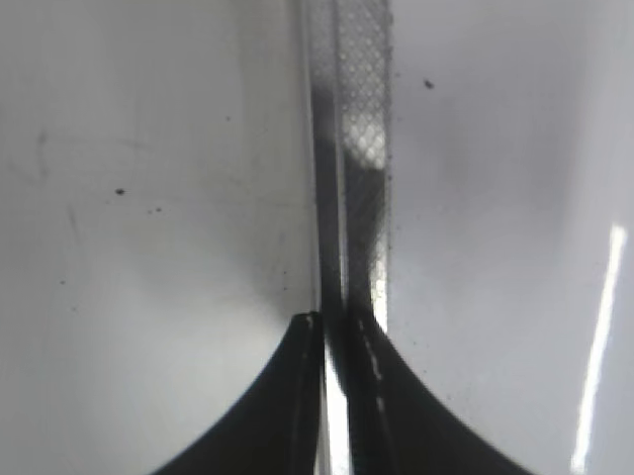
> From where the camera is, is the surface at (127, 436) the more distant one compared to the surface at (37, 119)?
Yes
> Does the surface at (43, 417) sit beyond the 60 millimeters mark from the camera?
Yes
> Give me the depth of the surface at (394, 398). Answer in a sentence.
The camera's distance to the surface at (394, 398) comes out to 82 millimeters.
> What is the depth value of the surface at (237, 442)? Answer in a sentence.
The distance between the lens and the surface at (237, 442) is 70 millimeters.
